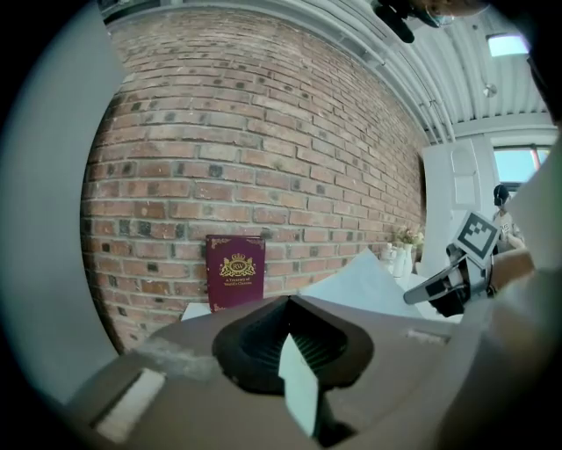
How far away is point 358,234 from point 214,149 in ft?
2.155

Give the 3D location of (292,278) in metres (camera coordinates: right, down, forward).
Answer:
(0.030, 0.181, 0.458)

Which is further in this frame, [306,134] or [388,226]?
[388,226]

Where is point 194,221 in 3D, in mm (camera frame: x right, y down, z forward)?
(-251, -19, 328)

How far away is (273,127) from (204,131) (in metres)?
0.223

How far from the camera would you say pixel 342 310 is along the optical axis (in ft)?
0.244

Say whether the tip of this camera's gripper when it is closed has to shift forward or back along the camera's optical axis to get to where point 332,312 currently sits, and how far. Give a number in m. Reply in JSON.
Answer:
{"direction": "back", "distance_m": 0.039}

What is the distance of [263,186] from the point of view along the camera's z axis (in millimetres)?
395

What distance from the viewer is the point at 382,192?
63.6cm

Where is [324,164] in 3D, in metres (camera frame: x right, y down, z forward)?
(0.154, -0.244, 0.471)

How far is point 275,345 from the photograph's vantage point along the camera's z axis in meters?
0.078

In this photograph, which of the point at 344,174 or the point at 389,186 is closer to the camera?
the point at 344,174

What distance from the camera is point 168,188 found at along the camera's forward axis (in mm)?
291

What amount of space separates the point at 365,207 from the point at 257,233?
52.3 centimetres

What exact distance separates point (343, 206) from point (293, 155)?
0.288 m

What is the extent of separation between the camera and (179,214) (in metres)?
0.310

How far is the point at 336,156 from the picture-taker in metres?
0.492

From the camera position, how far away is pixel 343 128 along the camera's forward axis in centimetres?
50.0

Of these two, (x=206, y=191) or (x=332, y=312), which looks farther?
(x=206, y=191)

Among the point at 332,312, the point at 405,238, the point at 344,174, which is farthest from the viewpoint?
the point at 405,238

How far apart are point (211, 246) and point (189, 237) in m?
0.088

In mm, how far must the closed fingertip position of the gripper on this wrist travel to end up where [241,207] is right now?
317

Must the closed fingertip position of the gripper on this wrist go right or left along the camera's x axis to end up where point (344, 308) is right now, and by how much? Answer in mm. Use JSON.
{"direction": "right", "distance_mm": 33}

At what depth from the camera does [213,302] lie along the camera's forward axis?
1.020ft

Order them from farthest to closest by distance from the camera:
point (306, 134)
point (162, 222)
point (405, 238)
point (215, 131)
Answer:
1. point (405, 238)
2. point (306, 134)
3. point (215, 131)
4. point (162, 222)

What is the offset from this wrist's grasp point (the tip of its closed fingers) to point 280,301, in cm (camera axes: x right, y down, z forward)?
(-1.1, 0.4, -1.6)

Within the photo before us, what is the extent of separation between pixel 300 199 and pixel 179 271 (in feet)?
1.455
